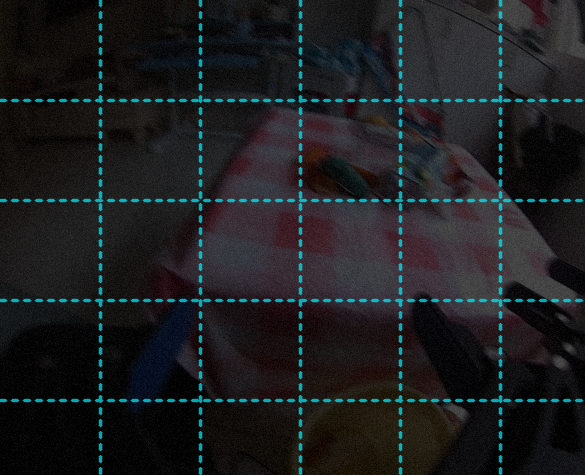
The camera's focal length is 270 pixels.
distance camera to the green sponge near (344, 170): 30 centimetres
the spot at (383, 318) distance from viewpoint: 20 centimetres
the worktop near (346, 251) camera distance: 24 centimetres
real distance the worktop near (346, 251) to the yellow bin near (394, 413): 30 centimetres
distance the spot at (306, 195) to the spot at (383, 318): 16 centimetres
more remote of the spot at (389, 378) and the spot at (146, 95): The spot at (146, 95)
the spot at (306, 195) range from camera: 30 centimetres
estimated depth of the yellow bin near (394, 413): 33 centimetres
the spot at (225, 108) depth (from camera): 145 centimetres
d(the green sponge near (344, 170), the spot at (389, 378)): 26 centimetres
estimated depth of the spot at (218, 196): 28 centimetres
